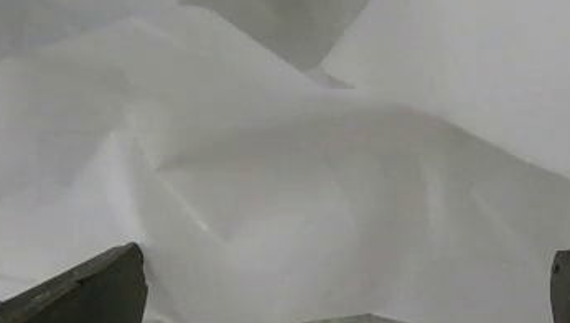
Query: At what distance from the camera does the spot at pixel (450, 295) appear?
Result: 0.200 m
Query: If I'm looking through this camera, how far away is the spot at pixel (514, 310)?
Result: 0.192 m
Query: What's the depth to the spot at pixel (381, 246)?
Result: 0.193 m
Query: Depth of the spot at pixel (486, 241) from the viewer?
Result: 0.191 m
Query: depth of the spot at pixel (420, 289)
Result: 0.202 m
